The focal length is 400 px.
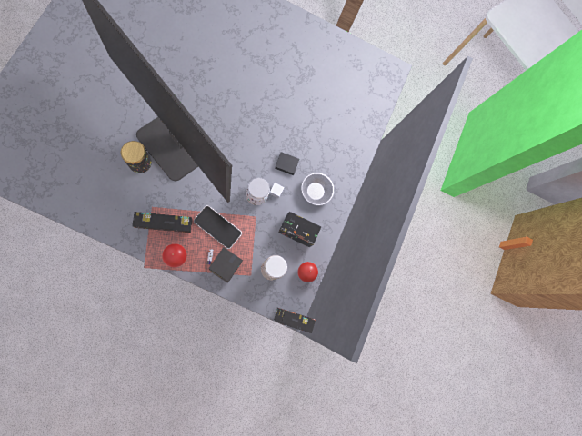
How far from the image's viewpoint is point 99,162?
1.322 meters

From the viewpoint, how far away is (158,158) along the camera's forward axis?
1345 mm

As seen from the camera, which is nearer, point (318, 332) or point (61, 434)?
point (318, 332)

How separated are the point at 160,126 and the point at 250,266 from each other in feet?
1.848

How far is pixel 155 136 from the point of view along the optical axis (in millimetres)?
1356

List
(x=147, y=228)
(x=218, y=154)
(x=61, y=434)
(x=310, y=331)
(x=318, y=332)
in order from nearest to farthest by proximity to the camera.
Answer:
1. (x=218, y=154)
2. (x=310, y=331)
3. (x=147, y=228)
4. (x=318, y=332)
5. (x=61, y=434)

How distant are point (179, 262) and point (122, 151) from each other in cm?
38.1

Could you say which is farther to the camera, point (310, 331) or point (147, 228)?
point (147, 228)

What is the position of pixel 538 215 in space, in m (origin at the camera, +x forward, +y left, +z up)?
(2.228, -1.370, 0.013)

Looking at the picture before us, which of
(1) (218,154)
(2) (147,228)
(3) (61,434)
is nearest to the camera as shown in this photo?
(1) (218,154)

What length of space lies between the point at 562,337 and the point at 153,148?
2457 mm

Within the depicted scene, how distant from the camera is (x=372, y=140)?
149.5cm

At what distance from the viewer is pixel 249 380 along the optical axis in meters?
2.031

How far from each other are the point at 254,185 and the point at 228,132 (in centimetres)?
25.3

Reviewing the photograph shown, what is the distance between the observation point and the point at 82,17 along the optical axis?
1401mm

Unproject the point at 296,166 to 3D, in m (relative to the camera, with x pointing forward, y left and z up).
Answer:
(1.407, -0.021, 0.179)

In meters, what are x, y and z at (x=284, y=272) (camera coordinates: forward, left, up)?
(1.218, 0.021, -0.166)

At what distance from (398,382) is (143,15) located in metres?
2.069

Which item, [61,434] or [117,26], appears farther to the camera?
[61,434]

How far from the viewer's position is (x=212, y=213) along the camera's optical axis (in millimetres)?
1341

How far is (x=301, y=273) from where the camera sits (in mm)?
1310

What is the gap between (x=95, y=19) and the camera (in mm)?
1028

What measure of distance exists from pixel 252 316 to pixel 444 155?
1477mm
